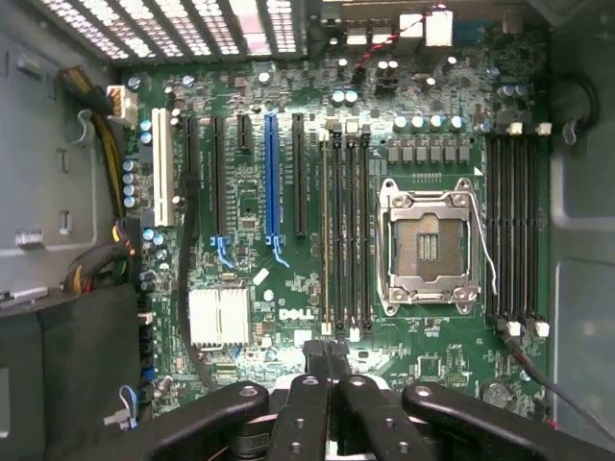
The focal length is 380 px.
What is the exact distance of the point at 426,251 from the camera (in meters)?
0.285

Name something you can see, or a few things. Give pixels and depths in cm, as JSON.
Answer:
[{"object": "CPU socket", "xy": [429, 244], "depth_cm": 28.5}, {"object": "motherboard", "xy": [260, 279], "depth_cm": 29.1}]

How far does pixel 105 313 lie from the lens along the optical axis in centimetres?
23.2

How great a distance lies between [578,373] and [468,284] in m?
0.091

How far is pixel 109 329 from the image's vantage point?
0.775ft

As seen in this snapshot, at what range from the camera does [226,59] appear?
0.282 meters

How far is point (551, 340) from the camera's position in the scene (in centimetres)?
28.3

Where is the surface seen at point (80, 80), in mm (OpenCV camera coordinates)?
(-135, -93, 224)

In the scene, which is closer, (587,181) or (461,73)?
(587,181)

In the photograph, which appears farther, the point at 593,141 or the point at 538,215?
the point at 538,215

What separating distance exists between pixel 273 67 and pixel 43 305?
219 millimetres

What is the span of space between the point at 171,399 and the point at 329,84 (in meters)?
0.273

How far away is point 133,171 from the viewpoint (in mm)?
288

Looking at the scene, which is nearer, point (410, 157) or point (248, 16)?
point (248, 16)

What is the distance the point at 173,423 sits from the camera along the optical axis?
0.084 m

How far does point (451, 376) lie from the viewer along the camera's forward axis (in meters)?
0.289

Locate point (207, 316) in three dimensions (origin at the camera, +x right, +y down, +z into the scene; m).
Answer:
(-0.074, 0.061, 0.283)

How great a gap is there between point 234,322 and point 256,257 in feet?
0.166
